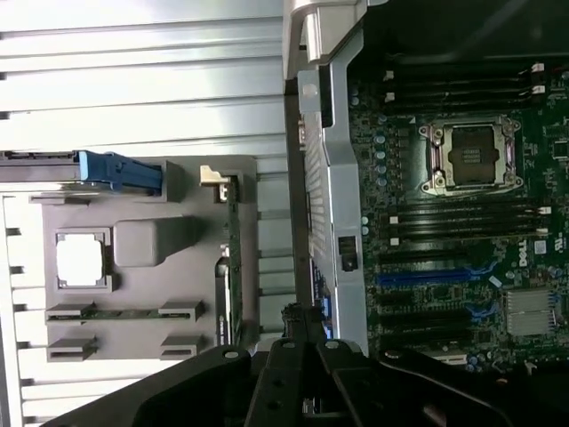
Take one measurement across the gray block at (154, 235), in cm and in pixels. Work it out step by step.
True span ≈ 2.9 cm
Endpoints: (153, 219), (156, 265)
Apparent span = √((156 - 153)² + (265 - 219)²) = 46 px
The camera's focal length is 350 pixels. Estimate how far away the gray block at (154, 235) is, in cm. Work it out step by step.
Depth = focal length · true span / apparent span = 350 · 2.9 / 46 = 22.1 cm
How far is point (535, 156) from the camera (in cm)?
34.5
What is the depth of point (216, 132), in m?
0.358
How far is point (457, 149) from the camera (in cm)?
34.2
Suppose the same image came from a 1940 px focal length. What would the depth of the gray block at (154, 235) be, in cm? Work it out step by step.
Depth = focal length · true span / apparent span = 1940 · 2.9 / 46 = 122.3 cm
